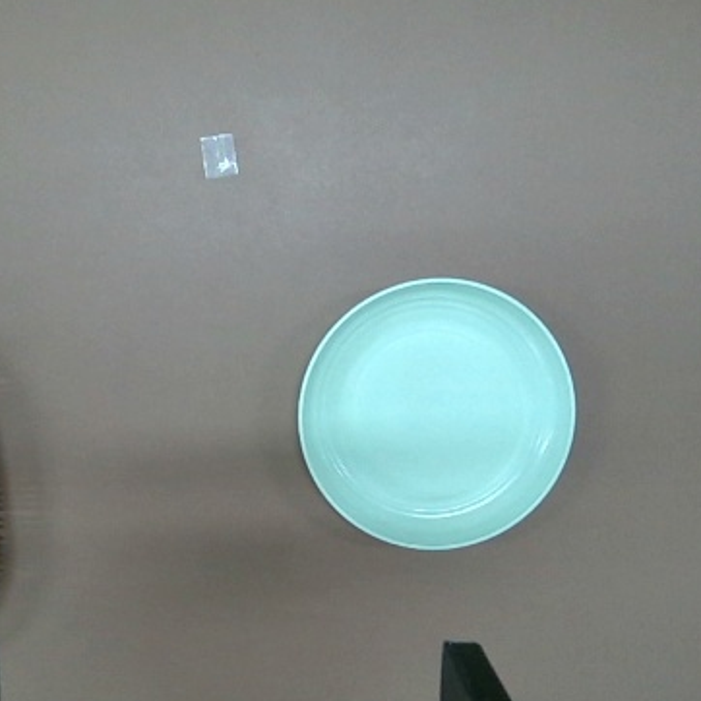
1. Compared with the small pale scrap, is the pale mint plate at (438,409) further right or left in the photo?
right
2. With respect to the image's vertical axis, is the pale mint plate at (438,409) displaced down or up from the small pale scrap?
down
